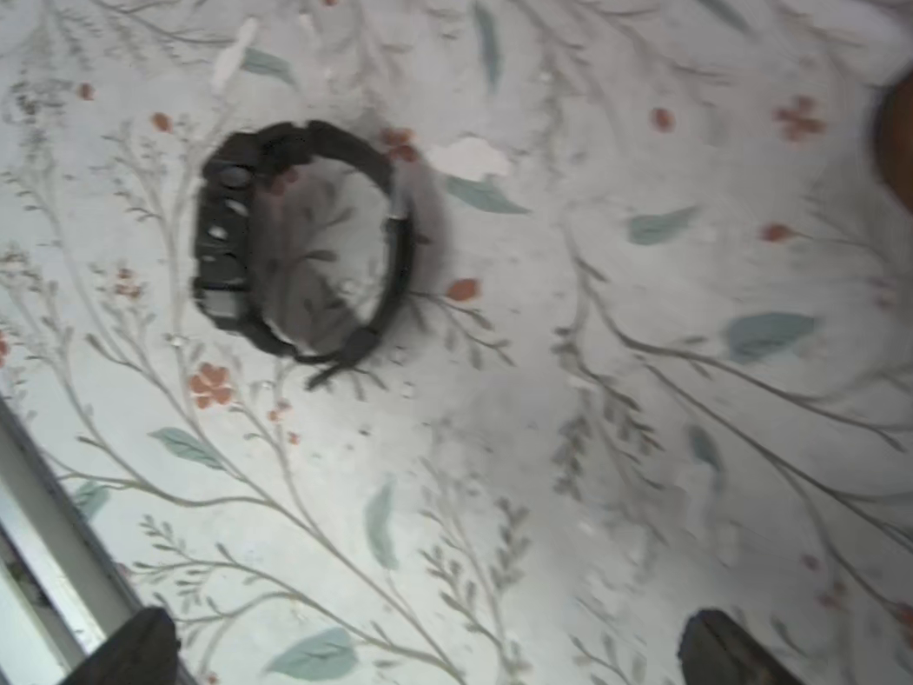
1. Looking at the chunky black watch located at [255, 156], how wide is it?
6.7 cm
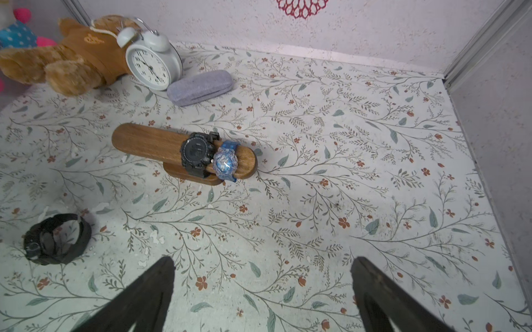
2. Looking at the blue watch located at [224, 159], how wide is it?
3.7 cm
